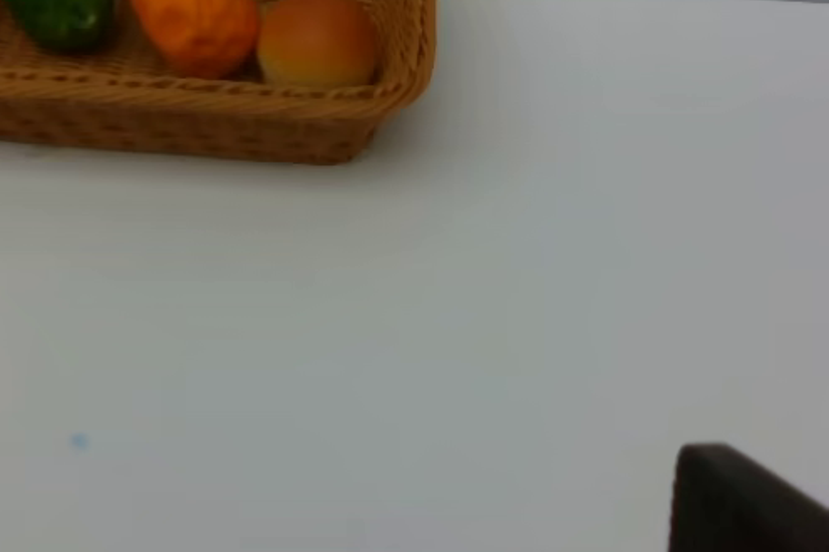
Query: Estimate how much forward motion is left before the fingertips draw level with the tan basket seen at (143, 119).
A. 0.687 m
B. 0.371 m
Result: B. 0.371 m
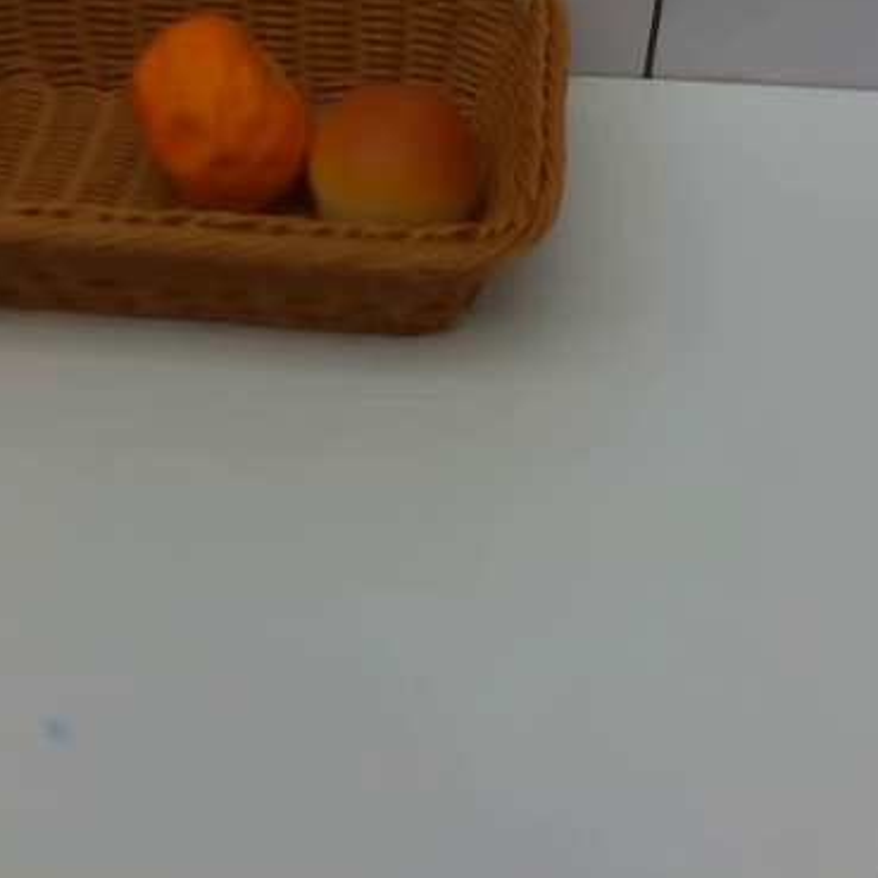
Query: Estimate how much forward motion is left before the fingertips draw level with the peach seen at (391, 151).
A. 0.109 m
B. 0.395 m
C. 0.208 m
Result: B. 0.395 m
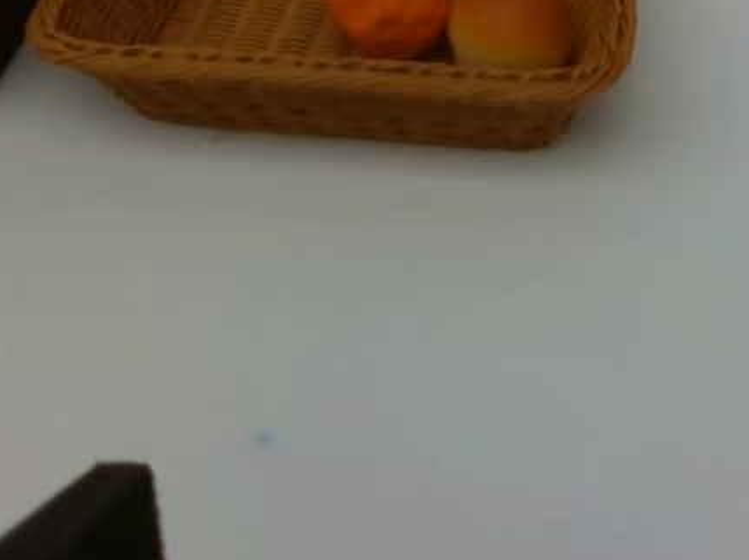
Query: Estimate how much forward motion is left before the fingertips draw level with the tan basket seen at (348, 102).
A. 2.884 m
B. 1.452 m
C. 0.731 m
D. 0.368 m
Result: D. 0.368 m
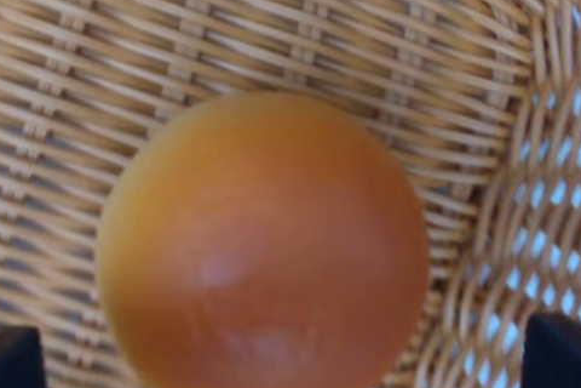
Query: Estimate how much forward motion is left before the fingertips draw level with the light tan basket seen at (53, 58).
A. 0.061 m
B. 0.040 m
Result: A. 0.061 m
